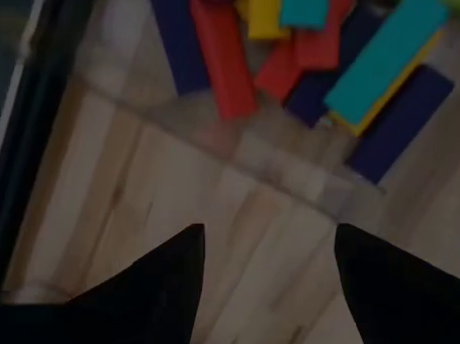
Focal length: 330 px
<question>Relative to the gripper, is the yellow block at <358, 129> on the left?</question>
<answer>No</answer>
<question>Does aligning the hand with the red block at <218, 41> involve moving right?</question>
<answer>No</answer>
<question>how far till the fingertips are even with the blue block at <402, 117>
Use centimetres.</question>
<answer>About 10.3 cm</answer>
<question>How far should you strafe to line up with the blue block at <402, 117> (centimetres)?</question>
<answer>8.5 cm to the right</answer>
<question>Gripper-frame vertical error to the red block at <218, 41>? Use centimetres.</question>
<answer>6.9 cm up</answer>
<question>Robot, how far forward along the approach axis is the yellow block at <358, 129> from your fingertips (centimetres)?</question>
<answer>About 10.6 cm</answer>
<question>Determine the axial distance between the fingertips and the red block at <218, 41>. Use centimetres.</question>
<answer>About 11.1 cm</answer>
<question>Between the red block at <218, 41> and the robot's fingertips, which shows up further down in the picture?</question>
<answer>The robot's fingertips</answer>
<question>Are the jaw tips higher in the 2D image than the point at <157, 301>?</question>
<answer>Yes</answer>
